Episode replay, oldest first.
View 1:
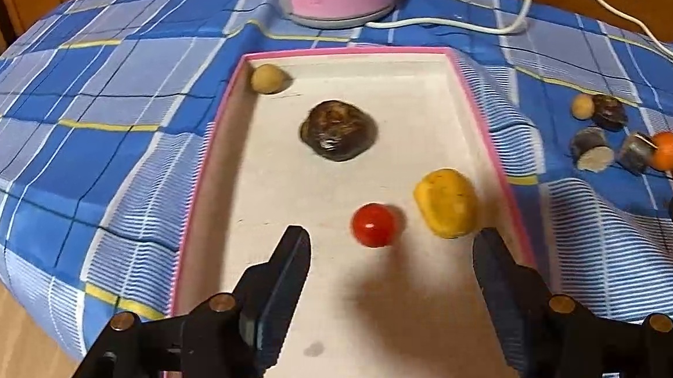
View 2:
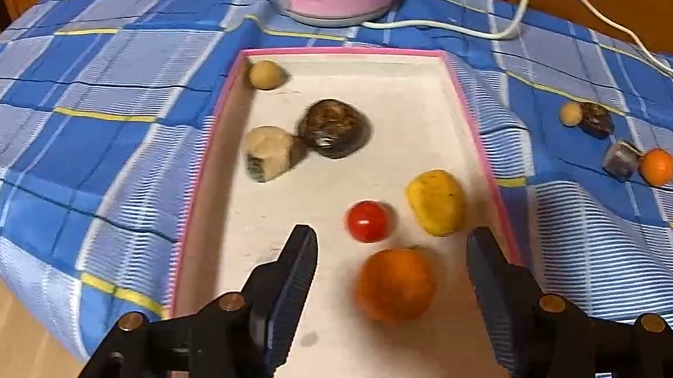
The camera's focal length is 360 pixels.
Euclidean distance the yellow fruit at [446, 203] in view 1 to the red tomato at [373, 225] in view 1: 5 cm.
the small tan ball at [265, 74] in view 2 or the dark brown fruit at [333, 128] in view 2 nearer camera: The dark brown fruit.
